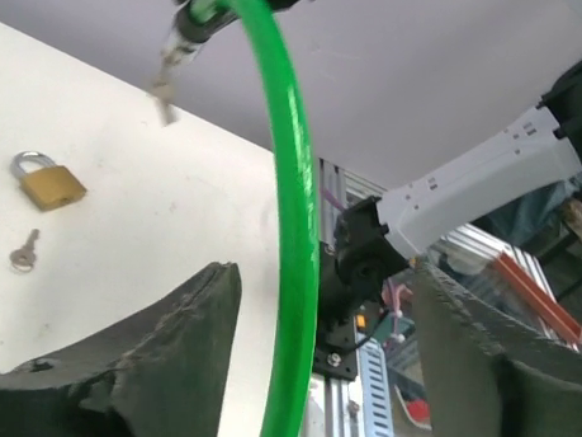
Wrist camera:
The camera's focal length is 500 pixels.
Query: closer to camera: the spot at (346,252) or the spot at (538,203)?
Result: the spot at (346,252)
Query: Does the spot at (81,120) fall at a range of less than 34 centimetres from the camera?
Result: no
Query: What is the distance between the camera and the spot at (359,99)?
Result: approx. 77.1 centimetres
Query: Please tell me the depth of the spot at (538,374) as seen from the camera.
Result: approx. 6.6 centimetres
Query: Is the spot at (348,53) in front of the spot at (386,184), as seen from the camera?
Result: yes
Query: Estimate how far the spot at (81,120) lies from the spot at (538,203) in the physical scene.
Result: approx. 178.6 centimetres
